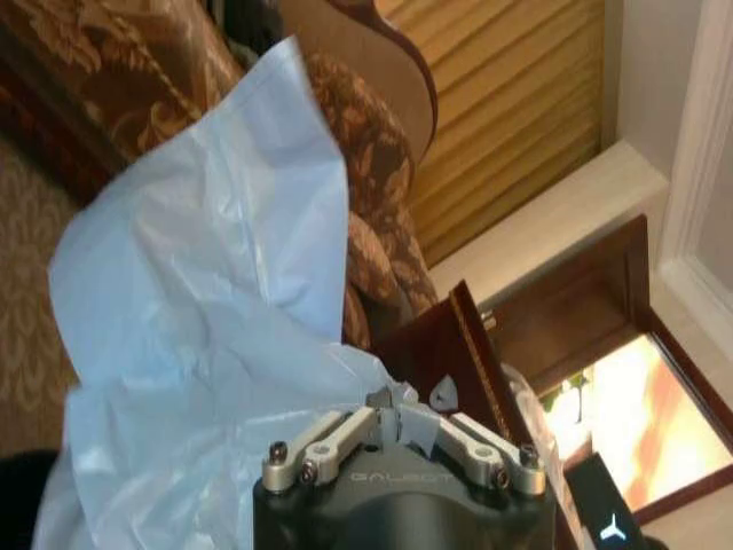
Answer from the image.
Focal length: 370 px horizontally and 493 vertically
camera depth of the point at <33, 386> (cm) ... 72
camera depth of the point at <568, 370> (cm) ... 307
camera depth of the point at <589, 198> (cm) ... 280
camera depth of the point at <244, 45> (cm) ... 120
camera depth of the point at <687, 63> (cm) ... 217
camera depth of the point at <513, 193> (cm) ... 346
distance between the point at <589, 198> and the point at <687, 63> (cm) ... 83
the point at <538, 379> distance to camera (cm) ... 312
